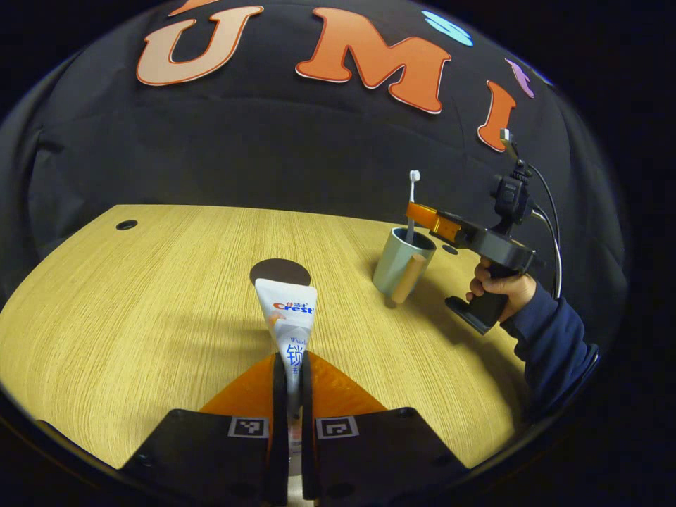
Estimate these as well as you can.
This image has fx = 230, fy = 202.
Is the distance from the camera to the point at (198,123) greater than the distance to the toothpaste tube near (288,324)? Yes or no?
yes
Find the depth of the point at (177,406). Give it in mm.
Estimated at 142 mm.
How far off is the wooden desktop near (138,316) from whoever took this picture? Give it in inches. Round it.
Looks like 9 in.
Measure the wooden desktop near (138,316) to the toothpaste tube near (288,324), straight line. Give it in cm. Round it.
That's roughly 28 cm.
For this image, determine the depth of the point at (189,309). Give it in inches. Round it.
Roughly 11 in.
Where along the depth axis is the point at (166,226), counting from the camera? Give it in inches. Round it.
It's about 18 in away.
